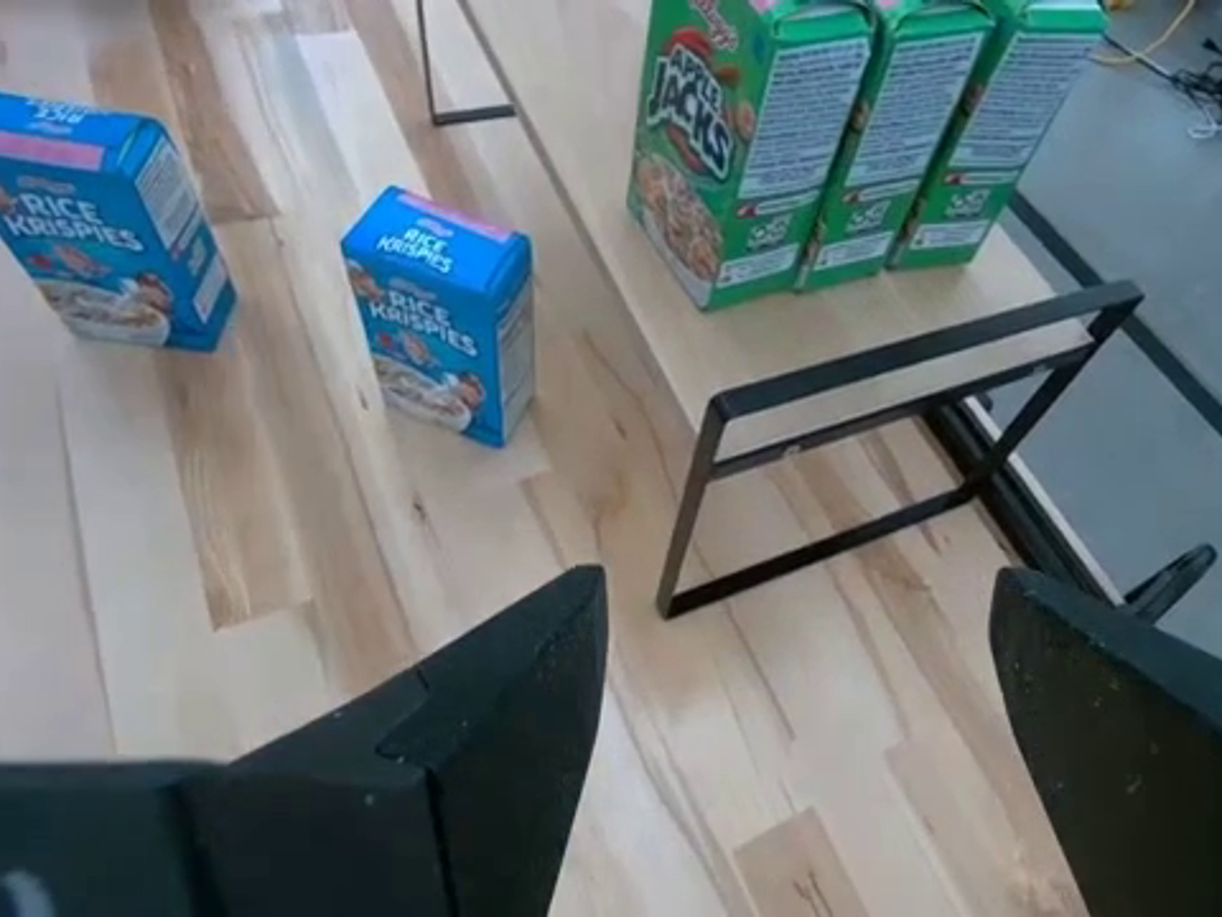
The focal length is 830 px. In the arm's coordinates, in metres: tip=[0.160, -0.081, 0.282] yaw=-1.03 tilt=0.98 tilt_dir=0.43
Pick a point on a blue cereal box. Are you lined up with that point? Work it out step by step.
Blue cereal box: pixel (70, 169)
Spot straight below the gripper: (638, 904)
Gap right in the image ≈ -0.271 m
Gap up in the image ≈ 0.255 m
Image right, in the arm's axes = (cos(yaw), sin(yaw)) = (cos(-1.03), sin(-1.03)) = (0.515, -0.857)
Image up, in the arm's axes = (-sin(yaw), cos(yaw)) = (0.857, 0.515)
Move = gap right × image right + gap up × image up = -0.271 × (0.515, -0.857) + 0.255 × (0.857, 0.515) = (0.079, 0.364) m
Goal = tip + move = (0.160, -0.081) + (0.079, 0.364) = (0.239, 0.283) m
Distance to move = √(0.079² + 0.364²) = 0.372 m
Lined up (within 0.02 m)? 0.372 ≥ 0.02, so no
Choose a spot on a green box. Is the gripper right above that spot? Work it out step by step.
Green box: pixel (1014, 72)
Spot straight below the gripper: (638, 904)
Gap right in the image ≈ 0.096 m
Gap up in the image ≈ 0.230 m
Image right, in the arm's axes = (cos(yaw), sin(yaw)) = (cos(-1.03), sin(-1.03)) = (0.515, -0.857)
Image up, in the arm's axes = (-sin(yaw), cos(yaw)) = (0.857, 0.515)
Move = gap right × image right + gap up × image up = 0.096 × (0.515, -0.857) + 0.230 × (0.857, 0.515) = (0.247, 0.036) m
Goal = tip + move = (0.160, -0.081) + (0.247, 0.036) = (0.407, -0.045) m
Distance to move = √(0.247² + 0.036²) = 0.250 m
Lined up (within 0.02 m)? 0.250 ≥ 0.02, so no
